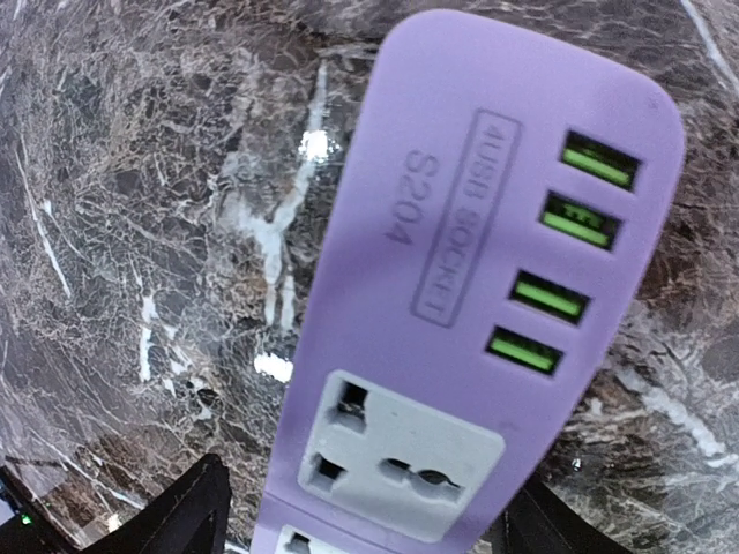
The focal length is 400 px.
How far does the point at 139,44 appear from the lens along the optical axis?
0.336 ft

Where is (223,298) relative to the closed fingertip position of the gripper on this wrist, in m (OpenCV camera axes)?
(-0.040, -0.046, 0.018)

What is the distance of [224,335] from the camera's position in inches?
4.52

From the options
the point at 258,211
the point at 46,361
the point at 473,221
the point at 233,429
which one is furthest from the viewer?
the point at 46,361

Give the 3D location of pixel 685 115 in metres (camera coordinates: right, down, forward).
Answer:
(0.072, -0.036, 0.061)

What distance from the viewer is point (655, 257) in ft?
0.23

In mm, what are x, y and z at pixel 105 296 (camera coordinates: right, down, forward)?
(-98, 7, 133)

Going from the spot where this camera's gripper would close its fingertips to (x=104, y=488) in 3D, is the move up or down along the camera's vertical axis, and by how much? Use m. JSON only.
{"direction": "down", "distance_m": 0.076}

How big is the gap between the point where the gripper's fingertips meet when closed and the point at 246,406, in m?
0.05

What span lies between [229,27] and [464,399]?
109 mm

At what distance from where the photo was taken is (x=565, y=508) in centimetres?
6.4

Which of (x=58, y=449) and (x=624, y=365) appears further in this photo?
(x=58, y=449)

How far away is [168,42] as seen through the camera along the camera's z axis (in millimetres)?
98

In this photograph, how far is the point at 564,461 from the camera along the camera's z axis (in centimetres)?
8.9

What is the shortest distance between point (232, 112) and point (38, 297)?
152 millimetres

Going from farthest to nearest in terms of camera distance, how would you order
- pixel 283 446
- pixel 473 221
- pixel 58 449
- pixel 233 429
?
pixel 58 449, pixel 233 429, pixel 283 446, pixel 473 221

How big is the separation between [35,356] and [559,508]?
9.99 inches

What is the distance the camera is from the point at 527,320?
5.5cm

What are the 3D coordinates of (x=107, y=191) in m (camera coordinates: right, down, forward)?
(-0.090, -0.031, 0.120)

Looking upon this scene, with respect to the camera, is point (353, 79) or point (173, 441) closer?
point (353, 79)

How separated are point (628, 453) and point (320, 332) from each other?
0.292ft

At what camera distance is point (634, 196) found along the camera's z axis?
0.151 feet

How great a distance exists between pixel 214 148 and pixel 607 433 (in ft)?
0.43

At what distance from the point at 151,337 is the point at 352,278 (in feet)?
0.33

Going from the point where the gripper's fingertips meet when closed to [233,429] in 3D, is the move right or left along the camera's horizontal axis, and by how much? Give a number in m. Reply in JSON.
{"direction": "left", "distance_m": 0.043}

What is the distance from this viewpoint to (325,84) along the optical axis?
0.09m

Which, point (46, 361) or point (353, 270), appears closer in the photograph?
point (353, 270)
